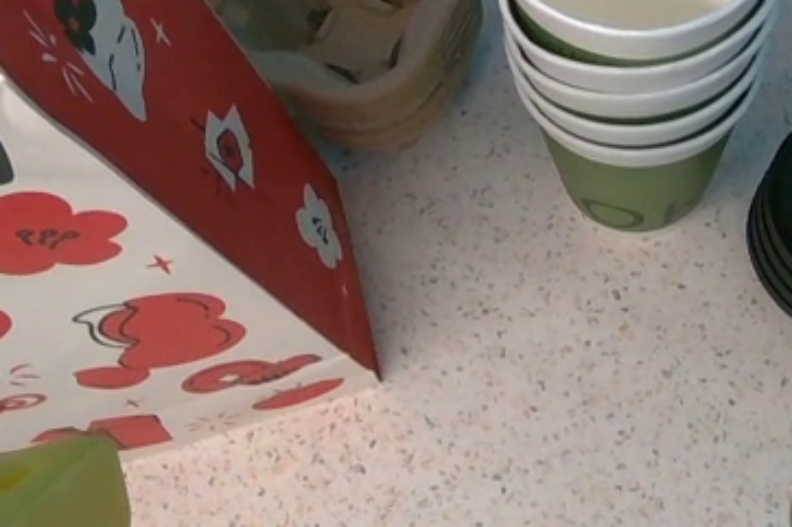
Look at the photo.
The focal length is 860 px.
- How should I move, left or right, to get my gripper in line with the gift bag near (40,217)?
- For the gift bag near (40,217), it's left.
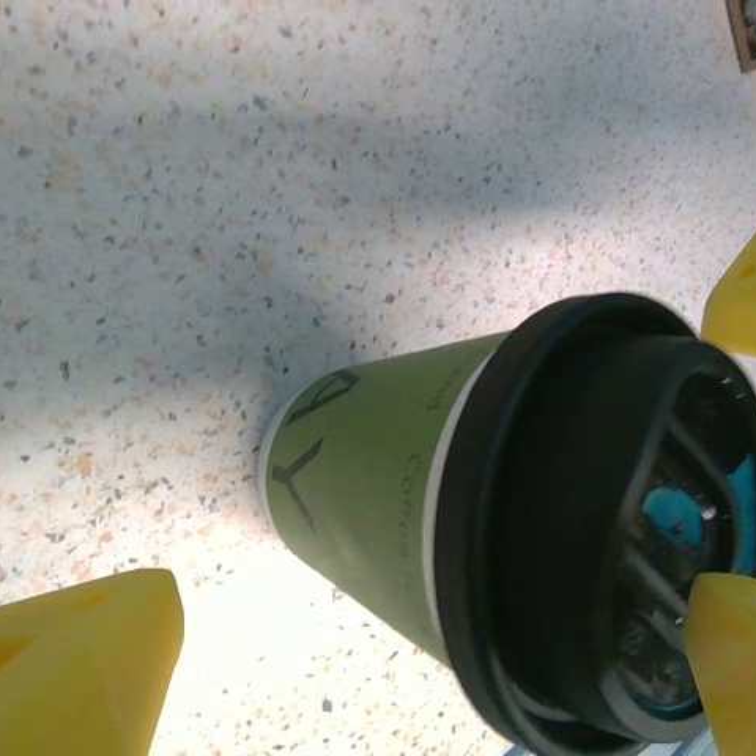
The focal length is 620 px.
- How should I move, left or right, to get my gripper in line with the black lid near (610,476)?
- For the black lid near (610,476), it's right.
